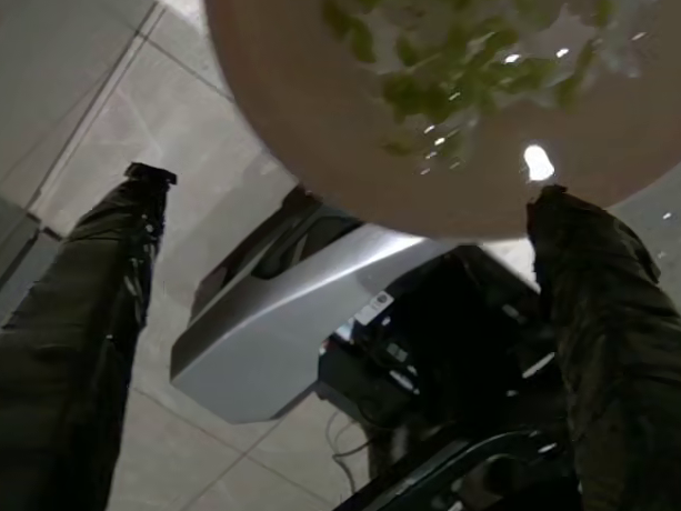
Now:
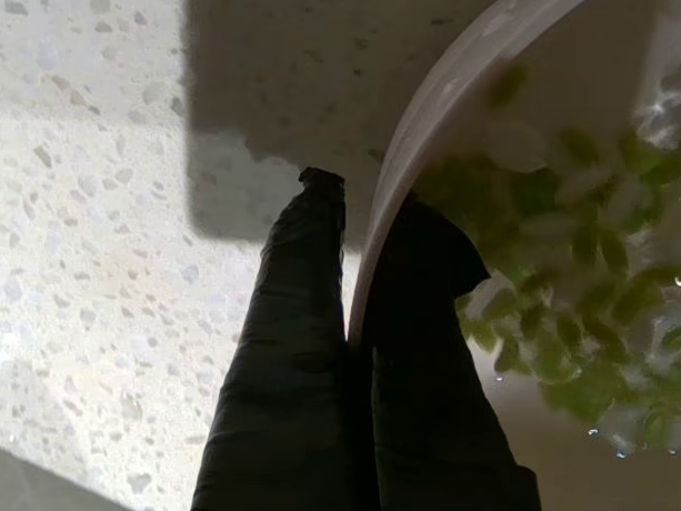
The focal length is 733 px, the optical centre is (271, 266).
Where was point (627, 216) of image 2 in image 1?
out of view
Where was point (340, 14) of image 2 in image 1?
out of view
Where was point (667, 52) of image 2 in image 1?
out of view
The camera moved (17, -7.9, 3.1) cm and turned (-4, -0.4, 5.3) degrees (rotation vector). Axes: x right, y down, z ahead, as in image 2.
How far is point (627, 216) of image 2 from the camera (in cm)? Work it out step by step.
Match in image 1: out of view, so can't triangulate
Depth by eye ≈ 13.1 cm
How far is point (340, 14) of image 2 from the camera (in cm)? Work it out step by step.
Match in image 1: out of view, so can't triangulate
Depth by eye ≈ 12.5 cm
